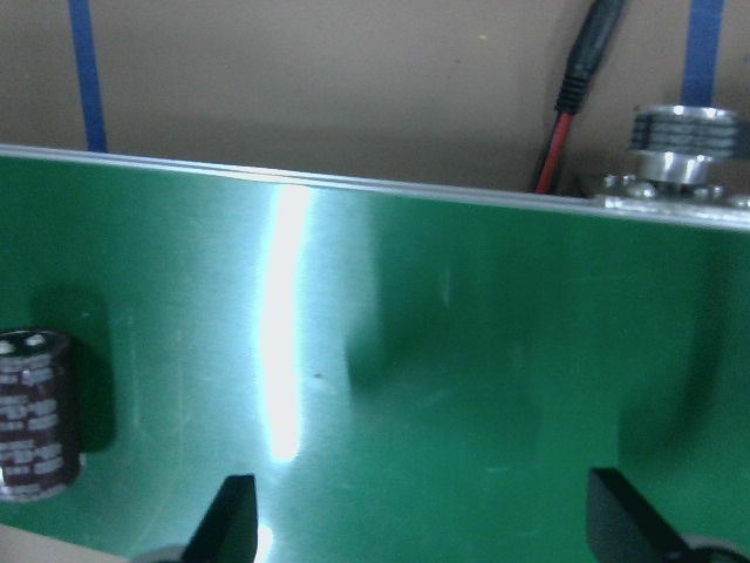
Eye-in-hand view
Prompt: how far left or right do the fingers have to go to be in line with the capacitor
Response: Left 12.3 cm

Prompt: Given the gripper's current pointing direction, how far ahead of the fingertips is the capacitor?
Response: Approx. 1.8 cm

